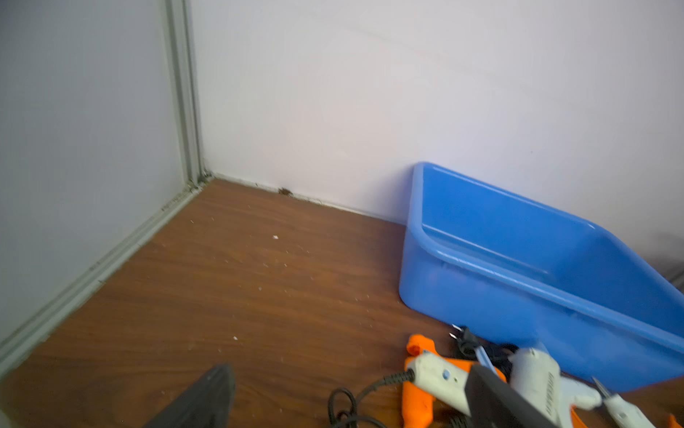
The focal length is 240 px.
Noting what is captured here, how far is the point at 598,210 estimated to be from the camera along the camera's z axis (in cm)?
52.9

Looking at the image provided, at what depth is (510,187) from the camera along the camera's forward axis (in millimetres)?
520

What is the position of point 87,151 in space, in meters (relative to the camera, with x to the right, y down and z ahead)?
(-0.312, -0.072, 0.309)

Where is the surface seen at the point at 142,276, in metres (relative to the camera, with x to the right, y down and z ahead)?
(-0.247, 0.073, 0.302)

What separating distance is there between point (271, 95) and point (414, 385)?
48.9cm

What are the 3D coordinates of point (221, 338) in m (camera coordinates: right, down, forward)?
(-0.132, 0.128, 0.263)

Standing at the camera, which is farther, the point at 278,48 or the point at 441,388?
the point at 278,48

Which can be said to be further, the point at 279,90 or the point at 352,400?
the point at 279,90

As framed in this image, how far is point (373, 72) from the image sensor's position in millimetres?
443

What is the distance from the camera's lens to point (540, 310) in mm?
280

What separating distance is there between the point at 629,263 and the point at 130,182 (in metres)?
0.819

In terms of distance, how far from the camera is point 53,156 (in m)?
0.272

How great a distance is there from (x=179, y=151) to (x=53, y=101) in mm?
214

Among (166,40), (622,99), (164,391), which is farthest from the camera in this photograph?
(622,99)

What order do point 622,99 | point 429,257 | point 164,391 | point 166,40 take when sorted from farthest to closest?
point 622,99, point 166,40, point 429,257, point 164,391

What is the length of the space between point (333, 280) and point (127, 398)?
0.243 meters

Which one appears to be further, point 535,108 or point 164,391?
point 535,108

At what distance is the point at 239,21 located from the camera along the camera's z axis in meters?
0.429

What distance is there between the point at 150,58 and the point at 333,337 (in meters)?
0.453

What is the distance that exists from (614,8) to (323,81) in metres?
0.444

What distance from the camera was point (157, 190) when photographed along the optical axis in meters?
0.441

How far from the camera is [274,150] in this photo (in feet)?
1.737

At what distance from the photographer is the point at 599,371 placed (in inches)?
12.03
